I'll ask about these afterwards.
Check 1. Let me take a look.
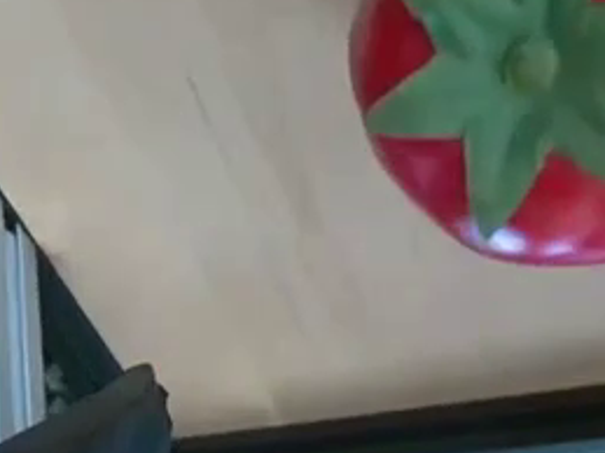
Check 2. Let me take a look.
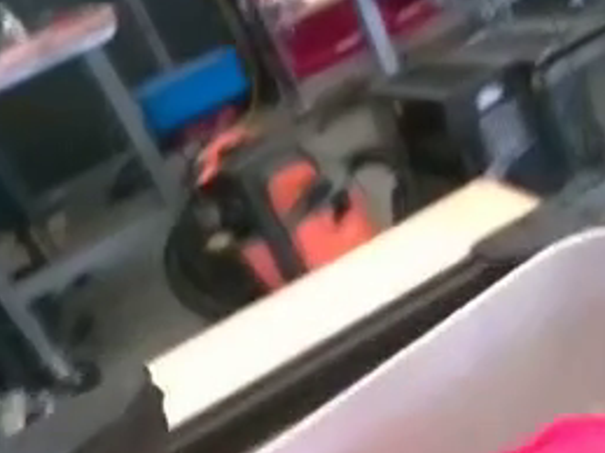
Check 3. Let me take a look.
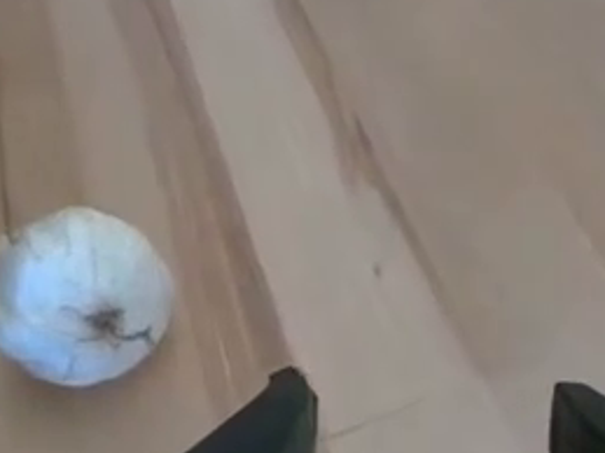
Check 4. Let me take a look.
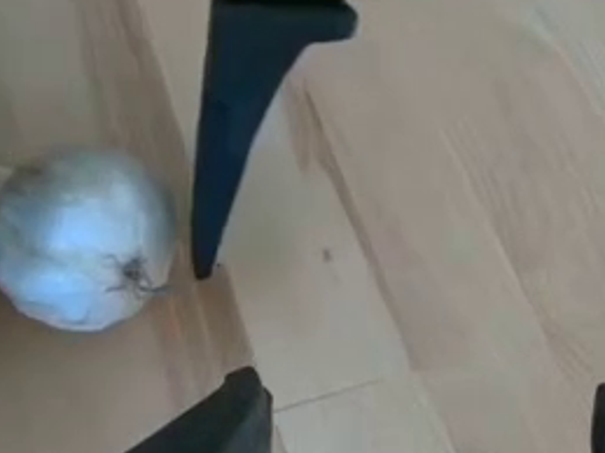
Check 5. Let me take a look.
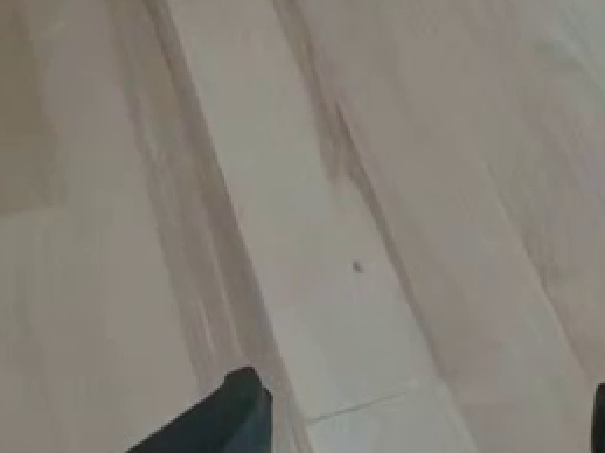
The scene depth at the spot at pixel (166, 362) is 21 centimeters.
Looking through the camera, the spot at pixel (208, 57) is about 26 centimeters away.
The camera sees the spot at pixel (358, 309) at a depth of 23 centimeters.
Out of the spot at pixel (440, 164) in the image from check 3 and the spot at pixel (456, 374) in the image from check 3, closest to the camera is the spot at pixel (456, 374) in the image from check 3.
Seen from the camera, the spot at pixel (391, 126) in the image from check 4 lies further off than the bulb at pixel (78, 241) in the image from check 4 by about 9 centimeters.
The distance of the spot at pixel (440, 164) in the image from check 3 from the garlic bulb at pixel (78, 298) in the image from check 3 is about 12 centimeters.
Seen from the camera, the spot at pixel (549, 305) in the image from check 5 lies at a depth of 24 centimeters.
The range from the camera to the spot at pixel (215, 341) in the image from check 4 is 21 centimeters.
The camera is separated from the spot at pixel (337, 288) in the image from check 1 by 21 centimeters.
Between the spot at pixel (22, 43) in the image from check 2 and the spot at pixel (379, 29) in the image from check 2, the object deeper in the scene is the spot at pixel (379, 29) in the image from check 2.
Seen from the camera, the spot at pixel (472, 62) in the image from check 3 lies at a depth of 27 centimeters.
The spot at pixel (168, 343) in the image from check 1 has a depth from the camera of 24 centimeters.
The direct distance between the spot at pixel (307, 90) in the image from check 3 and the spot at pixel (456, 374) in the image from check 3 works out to 12 centimeters.
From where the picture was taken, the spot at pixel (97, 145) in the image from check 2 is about 332 centimeters away.
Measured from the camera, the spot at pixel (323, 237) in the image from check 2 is 182 centimeters away.
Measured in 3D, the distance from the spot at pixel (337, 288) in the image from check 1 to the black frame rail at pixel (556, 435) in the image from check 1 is 7 centimeters.
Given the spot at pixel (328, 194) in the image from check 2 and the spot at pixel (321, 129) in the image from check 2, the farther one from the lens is the spot at pixel (321, 129) in the image from check 2.
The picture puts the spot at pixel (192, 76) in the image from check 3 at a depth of 29 centimeters.
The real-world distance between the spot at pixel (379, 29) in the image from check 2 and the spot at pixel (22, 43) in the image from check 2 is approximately 136 centimeters.
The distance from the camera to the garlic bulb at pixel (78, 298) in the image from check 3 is 19 centimeters.
